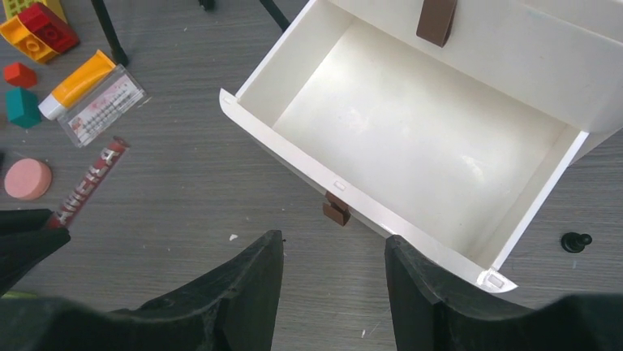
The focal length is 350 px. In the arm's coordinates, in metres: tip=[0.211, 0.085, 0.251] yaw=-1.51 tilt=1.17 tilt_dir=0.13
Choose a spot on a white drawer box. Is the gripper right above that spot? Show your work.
White drawer box: pixel (440, 156)
Going straight down, the gripper lands at: (373, 278)
Error right in the picture ≈ 0.068 m
Error up in the picture ≈ 0.100 m
Picture right, in the arm's axes = (cos(yaw), sin(yaw)) = (cos(-1.51), sin(-1.51)) = (0.061, -0.998)
Picture up, in the arm's axes = (-sin(yaw), cos(yaw)) = (0.998, 0.061)
Move = error right × picture right + error up × picture up = 0.068 × (0.061, -0.998) + 0.100 × (0.998, 0.061) = (0.104, -0.062) m
Target = tip + move = (0.211, 0.085) + (0.104, -0.062) = (0.315, 0.023) m
Distance to move = √(0.104² + (-0.062)²) = 0.121 m
Lined up (within 0.02 m)? 0.121 ≥ 0.02, so no
